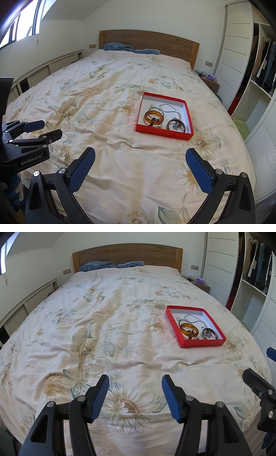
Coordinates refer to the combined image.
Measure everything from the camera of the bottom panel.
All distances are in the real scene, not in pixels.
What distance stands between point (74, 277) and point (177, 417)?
67.08 inches

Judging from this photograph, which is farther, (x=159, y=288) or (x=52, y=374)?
(x=159, y=288)

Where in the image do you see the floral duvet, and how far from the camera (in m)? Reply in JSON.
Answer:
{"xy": [104, 334], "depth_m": 0.386}

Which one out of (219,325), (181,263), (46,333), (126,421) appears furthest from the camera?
(181,263)

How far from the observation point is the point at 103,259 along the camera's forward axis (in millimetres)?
1363

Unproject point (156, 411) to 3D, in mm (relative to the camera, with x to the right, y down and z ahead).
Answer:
(38, 135, 191)

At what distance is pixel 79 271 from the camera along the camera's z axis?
1.174 metres

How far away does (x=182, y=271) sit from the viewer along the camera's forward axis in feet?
5.394

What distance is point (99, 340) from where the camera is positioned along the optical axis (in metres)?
0.367

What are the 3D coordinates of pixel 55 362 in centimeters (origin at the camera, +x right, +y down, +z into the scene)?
(-24.7, 5.3, 26.2)

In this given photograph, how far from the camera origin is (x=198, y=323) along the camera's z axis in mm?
433

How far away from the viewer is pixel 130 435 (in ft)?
0.530

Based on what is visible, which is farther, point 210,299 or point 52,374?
point 210,299

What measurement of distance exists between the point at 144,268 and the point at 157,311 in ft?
3.704

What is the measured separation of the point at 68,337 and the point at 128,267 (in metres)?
1.371

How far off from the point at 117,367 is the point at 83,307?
0.407 metres

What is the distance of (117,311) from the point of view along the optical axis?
0.486 meters

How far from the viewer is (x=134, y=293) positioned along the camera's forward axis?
0.646 metres
